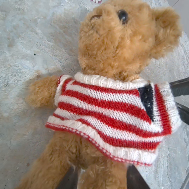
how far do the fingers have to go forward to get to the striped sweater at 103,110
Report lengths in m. 0.054
